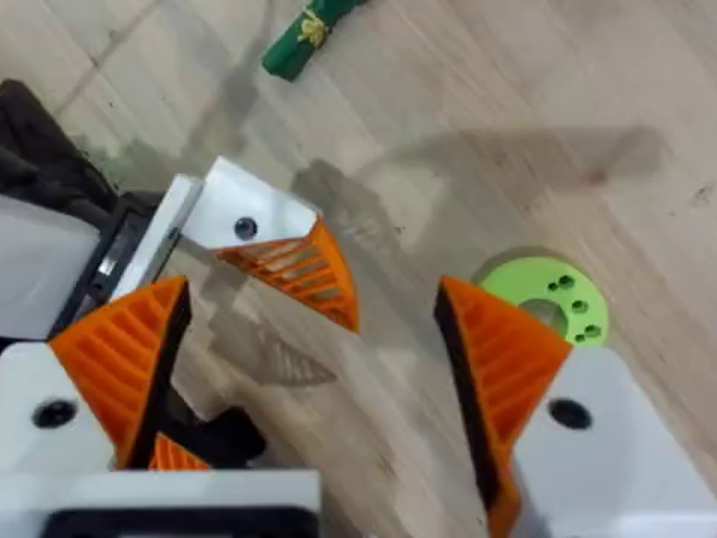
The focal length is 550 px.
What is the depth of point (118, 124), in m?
0.445
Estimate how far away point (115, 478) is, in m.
0.096
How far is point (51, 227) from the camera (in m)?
0.221
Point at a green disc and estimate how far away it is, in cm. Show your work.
Position in the image: (538, 277)
Edges: (504, 263), (609, 327)
Span in the image = √((609 - 504)² + (327 - 263)²) = 123 px
Physical span ≈ 8.0 cm
Depth = focal length × physical span / span in the image = 550 × 8.0 / 123 = 35.8 cm
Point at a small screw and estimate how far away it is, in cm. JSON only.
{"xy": [247, 226], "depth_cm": 25.2}
